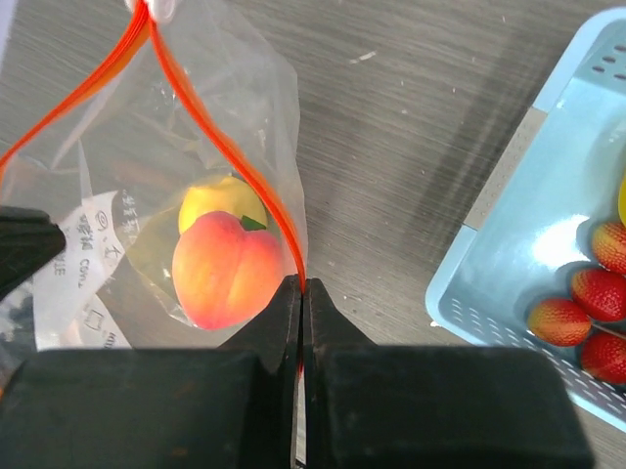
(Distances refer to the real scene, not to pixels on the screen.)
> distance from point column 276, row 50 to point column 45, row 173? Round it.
32 cm
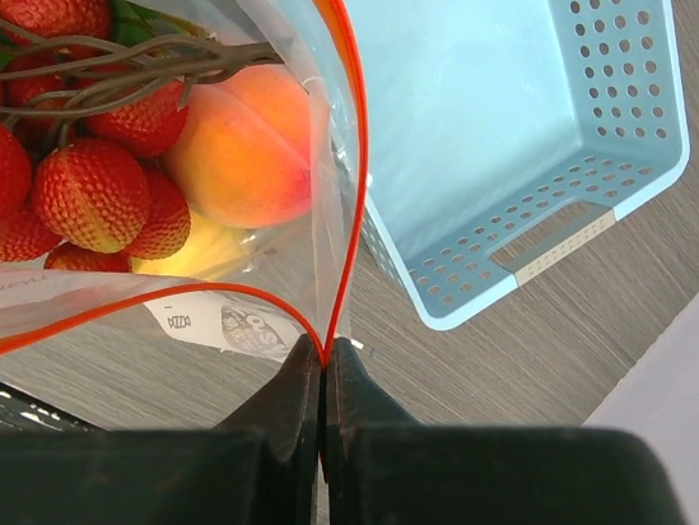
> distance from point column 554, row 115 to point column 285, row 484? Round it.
40 cm
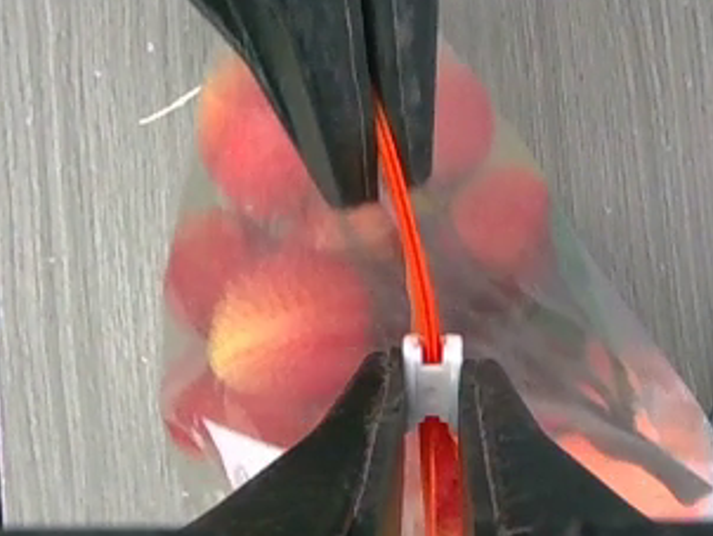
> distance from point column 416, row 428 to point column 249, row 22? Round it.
7 cm
